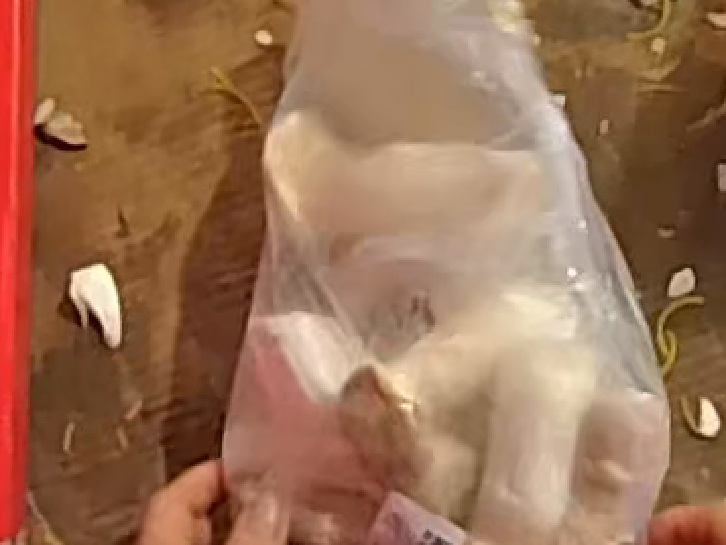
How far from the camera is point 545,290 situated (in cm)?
42.2

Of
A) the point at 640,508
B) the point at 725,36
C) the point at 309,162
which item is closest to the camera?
the point at 640,508

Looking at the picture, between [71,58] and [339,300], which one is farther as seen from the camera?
[71,58]

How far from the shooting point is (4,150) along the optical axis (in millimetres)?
558

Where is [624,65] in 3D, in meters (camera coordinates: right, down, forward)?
(0.111, -0.087, 0.552)

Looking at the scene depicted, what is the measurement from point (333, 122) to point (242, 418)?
0.12 meters

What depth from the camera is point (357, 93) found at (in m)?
0.52

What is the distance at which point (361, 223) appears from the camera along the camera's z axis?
19.18 inches

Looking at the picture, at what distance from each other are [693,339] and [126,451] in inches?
9.38

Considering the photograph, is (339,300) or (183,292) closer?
(339,300)

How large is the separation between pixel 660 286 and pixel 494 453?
0.434ft

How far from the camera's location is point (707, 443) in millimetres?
521

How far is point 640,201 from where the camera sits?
54.0 cm

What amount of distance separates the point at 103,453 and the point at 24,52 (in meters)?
0.17

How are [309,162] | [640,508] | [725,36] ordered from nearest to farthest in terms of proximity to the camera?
[640,508] < [309,162] < [725,36]

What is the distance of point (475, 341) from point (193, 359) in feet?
0.53

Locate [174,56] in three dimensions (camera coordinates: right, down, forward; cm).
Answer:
(-8.1, -9.3, 57.6)

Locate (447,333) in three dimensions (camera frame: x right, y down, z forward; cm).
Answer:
(2.8, 2.0, 43.9)

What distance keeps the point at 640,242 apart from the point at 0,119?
0.27 m

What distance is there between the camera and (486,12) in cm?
45.9

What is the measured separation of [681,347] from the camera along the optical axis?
1.737 ft

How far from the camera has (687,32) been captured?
551mm
